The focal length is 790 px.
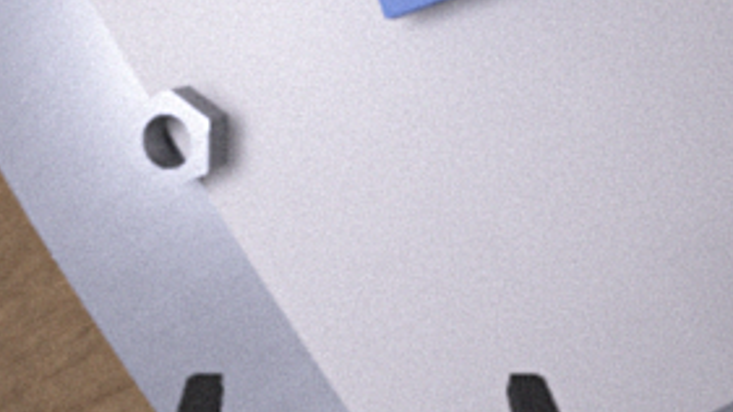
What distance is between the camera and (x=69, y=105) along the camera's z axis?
355 mm

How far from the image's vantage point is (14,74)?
0.359 metres

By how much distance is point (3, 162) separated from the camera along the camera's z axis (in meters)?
0.373

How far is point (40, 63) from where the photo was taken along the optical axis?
354 millimetres

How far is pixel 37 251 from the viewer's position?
1.402 meters

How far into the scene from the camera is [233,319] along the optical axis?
0.359 meters

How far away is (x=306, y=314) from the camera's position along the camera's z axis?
0.347 meters
